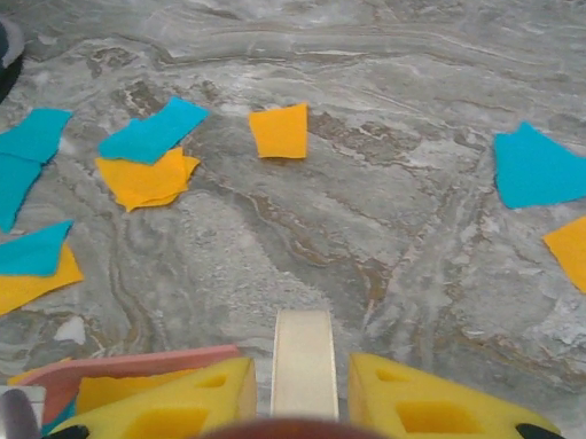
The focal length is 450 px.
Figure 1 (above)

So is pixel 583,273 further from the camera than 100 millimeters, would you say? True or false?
true

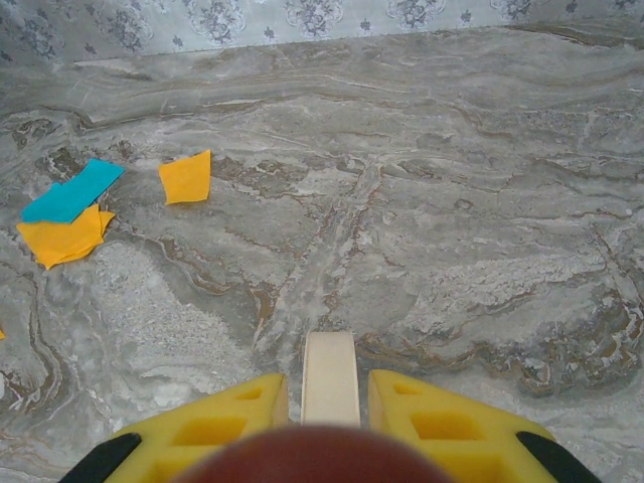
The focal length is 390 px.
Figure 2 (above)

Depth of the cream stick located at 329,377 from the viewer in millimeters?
92 millimeters from the camera.

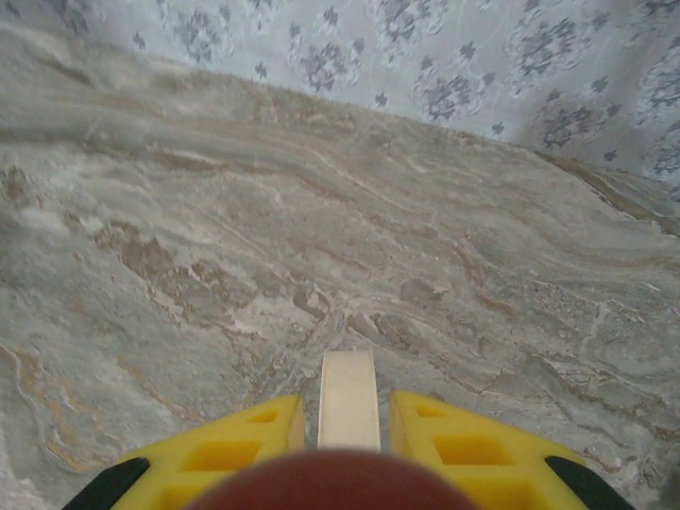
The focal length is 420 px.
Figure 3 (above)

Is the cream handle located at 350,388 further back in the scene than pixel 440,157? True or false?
false

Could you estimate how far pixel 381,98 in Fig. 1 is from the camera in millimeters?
I'd say 389 millimeters.

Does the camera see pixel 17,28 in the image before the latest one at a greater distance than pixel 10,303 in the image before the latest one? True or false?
true

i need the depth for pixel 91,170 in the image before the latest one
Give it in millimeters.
It's roughly 389 millimeters from the lens.

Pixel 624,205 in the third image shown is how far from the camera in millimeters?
The camera is 392 millimeters from pixel 624,205 in the third image shown.

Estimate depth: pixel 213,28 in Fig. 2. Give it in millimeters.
Roughly 471 millimeters from the viewpoint.

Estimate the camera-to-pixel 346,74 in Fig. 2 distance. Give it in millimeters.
Depth: 435 millimeters.

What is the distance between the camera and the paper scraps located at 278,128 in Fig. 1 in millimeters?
Roughly 378 millimeters.

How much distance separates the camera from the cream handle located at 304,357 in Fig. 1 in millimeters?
Roughly 95 millimeters from the viewpoint.

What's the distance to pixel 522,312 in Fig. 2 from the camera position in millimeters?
The camera is 267 millimeters from pixel 522,312 in Fig. 2.

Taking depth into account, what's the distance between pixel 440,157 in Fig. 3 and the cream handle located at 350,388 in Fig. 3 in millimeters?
Just about 328 millimeters.

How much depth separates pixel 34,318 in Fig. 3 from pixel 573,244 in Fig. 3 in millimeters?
That's about 101 millimeters.

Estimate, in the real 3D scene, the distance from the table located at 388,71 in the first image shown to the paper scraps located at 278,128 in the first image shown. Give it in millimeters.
Somewhere around 120 millimeters.

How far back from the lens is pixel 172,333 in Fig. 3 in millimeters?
I'd estimate 264 millimeters.

